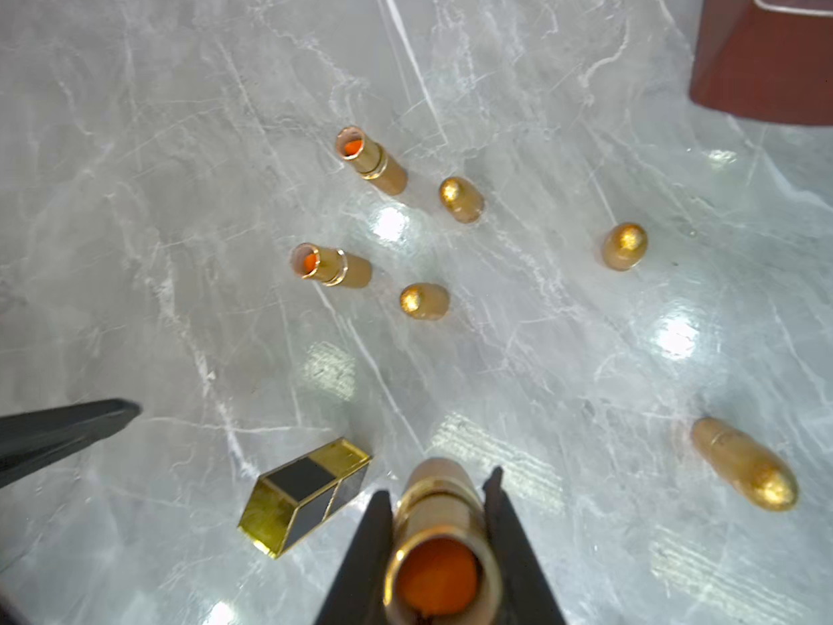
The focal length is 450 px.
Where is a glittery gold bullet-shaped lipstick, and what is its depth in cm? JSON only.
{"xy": [755, 471], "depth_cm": 15.0}
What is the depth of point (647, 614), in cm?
20.9
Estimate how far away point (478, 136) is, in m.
0.264
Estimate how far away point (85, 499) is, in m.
0.309
